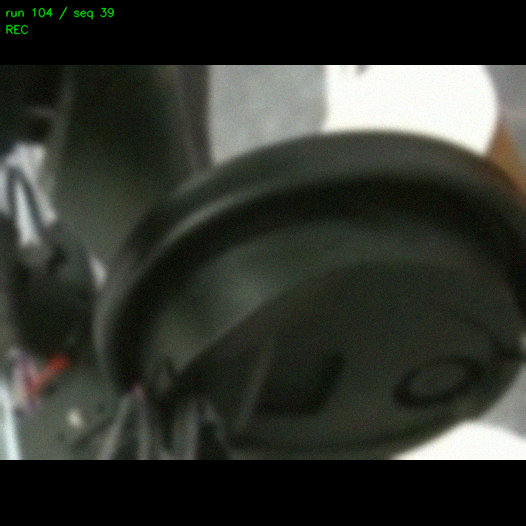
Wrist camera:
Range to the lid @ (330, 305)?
13.4 centimeters.
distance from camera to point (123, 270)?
13.8 centimeters.
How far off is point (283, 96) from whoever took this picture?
57.2 centimeters.
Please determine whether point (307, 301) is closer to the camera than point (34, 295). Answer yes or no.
Yes.
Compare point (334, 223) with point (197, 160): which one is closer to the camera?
Point (334, 223).
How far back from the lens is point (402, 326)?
14.3 centimeters.
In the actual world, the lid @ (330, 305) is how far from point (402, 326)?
1.6 centimeters.
